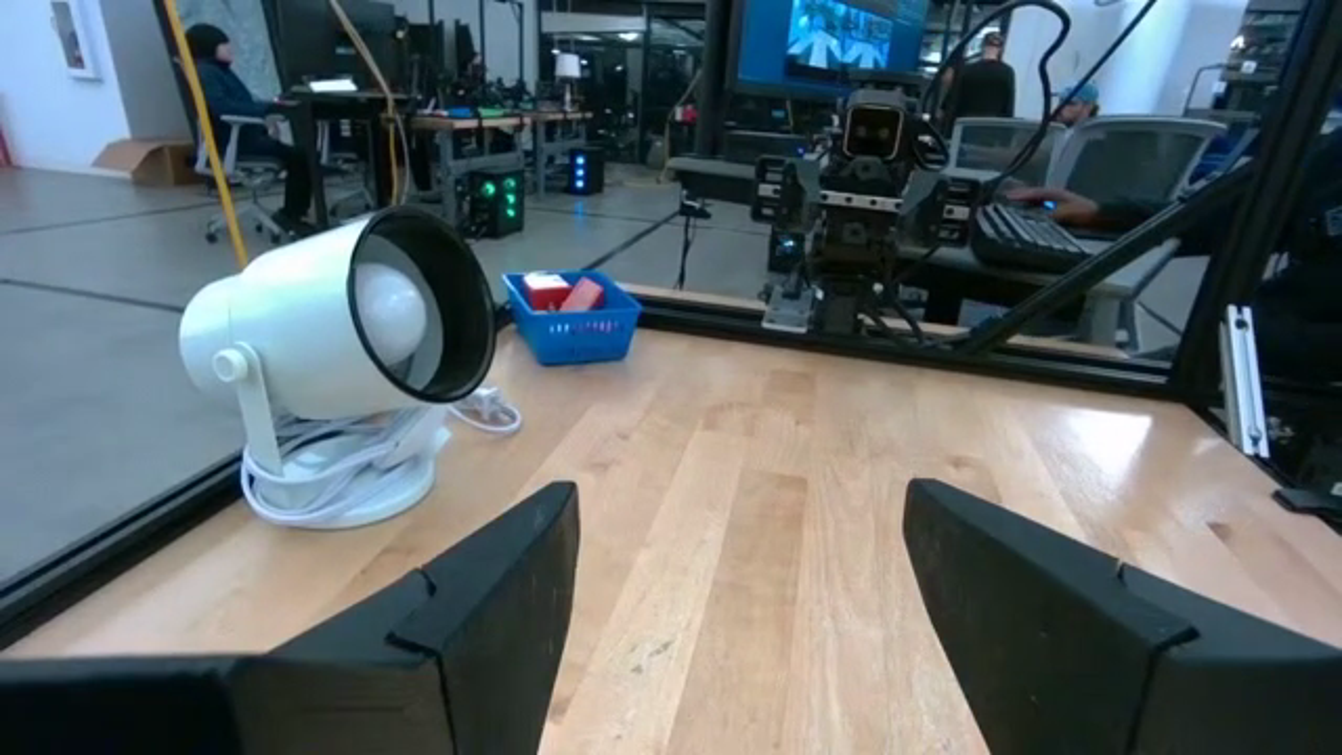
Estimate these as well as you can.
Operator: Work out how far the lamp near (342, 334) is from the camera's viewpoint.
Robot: roughly 32.7 cm
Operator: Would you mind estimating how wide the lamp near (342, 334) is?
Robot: roughly 14.7 cm
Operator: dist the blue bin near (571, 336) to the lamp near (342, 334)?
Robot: roughly 33.5 cm
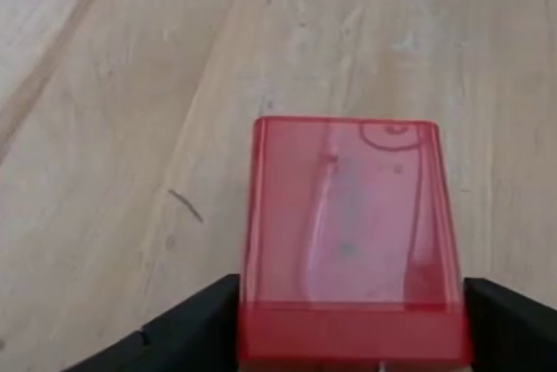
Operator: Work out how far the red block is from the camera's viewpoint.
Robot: roughly 8.7 cm
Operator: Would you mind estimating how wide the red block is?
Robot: roughly 4.3 cm
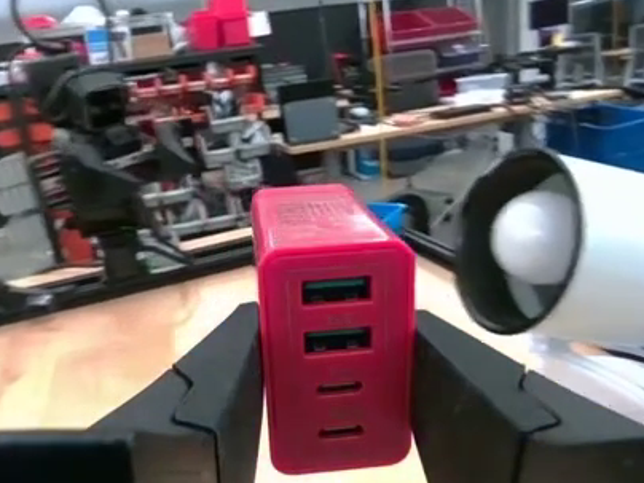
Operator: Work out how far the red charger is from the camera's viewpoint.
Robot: roughly 8.6 cm
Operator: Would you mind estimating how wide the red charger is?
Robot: roughly 2.7 cm
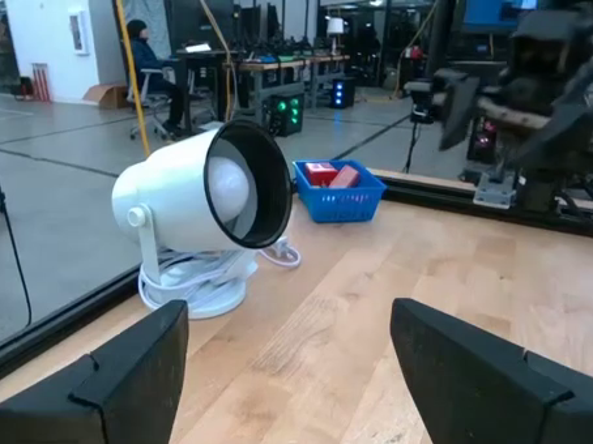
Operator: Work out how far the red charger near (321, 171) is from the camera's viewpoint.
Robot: roughly 68.7 cm
